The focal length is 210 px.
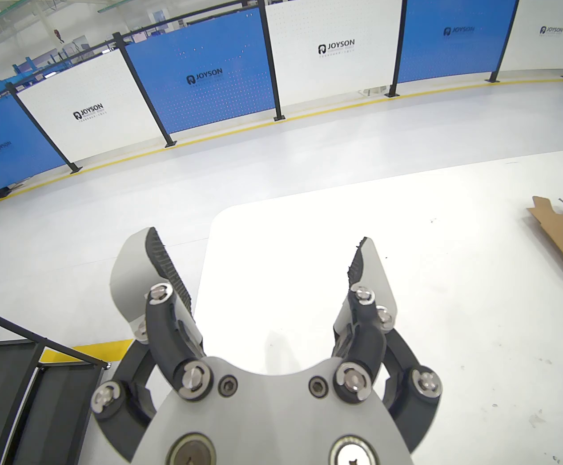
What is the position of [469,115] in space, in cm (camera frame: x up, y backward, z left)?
(124.1, -221.0, -199.8)

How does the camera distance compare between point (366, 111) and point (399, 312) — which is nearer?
point (399, 312)

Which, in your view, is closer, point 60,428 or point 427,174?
point 427,174

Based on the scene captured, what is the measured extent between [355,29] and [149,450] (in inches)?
126.95

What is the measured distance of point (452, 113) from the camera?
2289mm

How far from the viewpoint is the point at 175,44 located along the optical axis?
208.1 cm

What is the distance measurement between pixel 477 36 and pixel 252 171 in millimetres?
3201

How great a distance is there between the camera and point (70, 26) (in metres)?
2.790

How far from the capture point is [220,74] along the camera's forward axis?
233.4 centimetres

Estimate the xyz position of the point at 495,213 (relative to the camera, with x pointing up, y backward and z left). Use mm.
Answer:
(32, -342, -352)

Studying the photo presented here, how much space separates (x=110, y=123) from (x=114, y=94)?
14.32 inches

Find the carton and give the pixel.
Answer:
[548,222]

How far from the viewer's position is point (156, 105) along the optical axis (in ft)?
7.979

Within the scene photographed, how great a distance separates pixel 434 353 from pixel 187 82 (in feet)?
10.024

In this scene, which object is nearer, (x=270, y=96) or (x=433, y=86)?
(x=270, y=96)

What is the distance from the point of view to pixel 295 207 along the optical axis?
42.6 cm

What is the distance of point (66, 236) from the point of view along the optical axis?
177.4 centimetres

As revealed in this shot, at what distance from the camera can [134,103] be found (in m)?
2.368
